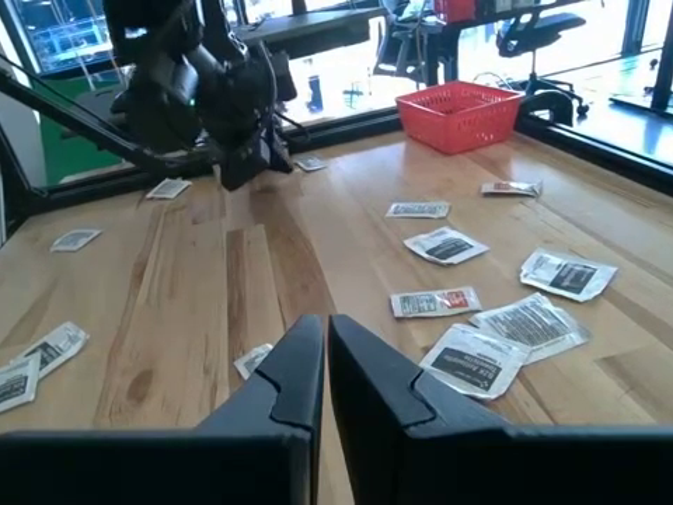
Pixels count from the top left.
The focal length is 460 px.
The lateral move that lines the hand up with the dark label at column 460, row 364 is 0.097 meters right.
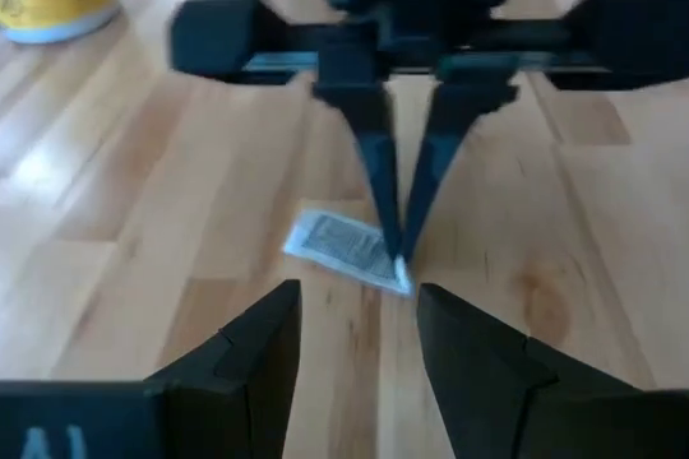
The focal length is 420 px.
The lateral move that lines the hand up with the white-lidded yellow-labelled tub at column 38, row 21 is 0.251 meters left.
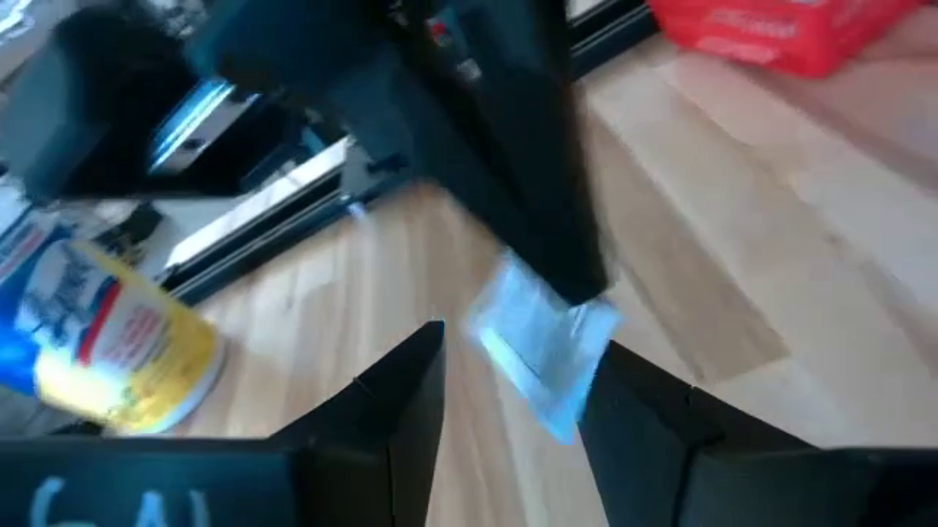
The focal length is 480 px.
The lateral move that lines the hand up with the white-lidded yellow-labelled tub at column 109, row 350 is 0.280 meters left.
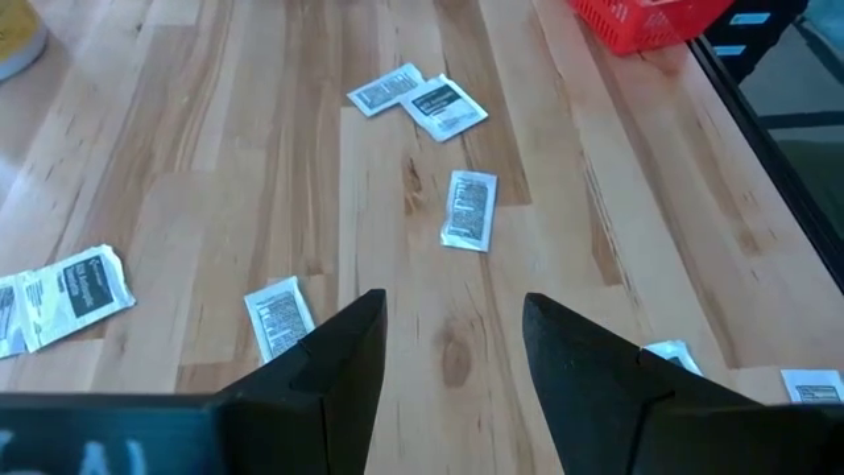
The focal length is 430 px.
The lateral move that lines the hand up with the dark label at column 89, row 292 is 0.211 meters left.
